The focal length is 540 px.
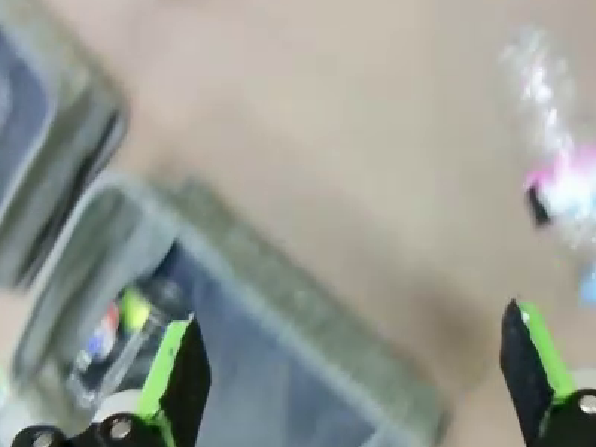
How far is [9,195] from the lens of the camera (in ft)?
1.264

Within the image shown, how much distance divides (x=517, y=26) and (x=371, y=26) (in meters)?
0.105

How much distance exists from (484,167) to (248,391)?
9.28 inches

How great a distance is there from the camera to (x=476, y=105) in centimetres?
34.5

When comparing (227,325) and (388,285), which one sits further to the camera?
(227,325)

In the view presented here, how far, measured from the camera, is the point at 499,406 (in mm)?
336

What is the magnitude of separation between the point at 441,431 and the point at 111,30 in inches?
17.04

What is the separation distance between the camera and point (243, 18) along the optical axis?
0.409 metres

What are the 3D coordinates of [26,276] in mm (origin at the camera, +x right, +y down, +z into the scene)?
(-258, 53, 472)

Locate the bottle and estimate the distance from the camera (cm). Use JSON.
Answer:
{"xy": [563, 179], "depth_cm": 28.2}

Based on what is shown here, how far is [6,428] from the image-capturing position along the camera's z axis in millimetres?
701

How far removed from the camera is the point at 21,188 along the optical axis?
387 mm

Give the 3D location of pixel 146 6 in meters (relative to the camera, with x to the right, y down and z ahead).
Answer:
(-0.137, -0.190, 0.446)

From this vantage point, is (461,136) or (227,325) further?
(227,325)

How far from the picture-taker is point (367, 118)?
0.373 meters

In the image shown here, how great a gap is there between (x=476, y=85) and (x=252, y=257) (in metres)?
0.189

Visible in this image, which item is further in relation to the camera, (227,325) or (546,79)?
(227,325)

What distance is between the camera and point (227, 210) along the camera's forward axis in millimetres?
406
